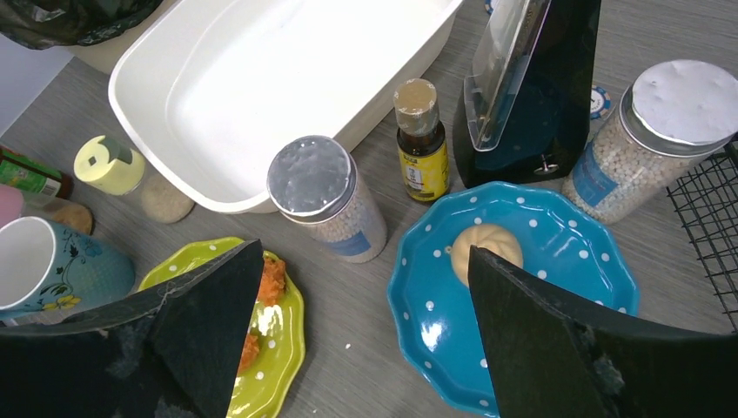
If a robot mixed up left and right and fetched what it thought was the left one of the yellow lid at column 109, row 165 and the bottle at column 421, row 131 in this image, which would it bring, the bottle at column 421, row 131 or the yellow lid?
=> the bottle
If the bottle at column 421, row 131 stays put and the yellow lid is nudged so they touch, which way is the yellow lid nudged, right or left, as the camera sees it?
=> right
After exchanging the two side halves of this picture, would the right half contain the part of the blue plate at column 573, row 257?
=> no
